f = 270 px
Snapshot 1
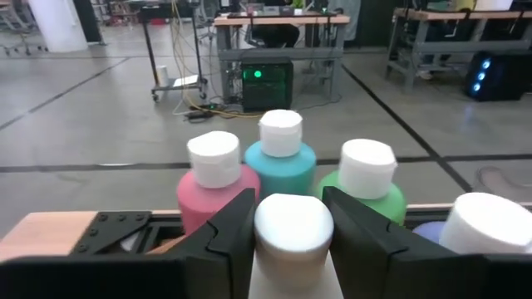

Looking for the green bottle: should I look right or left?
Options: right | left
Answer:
right
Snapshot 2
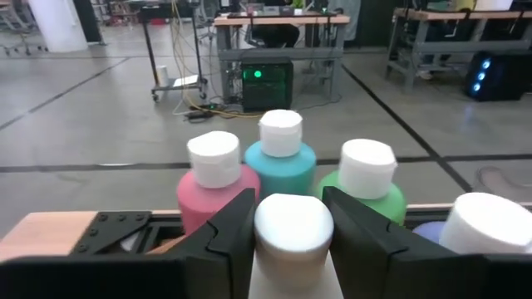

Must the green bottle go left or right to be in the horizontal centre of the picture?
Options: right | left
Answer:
left
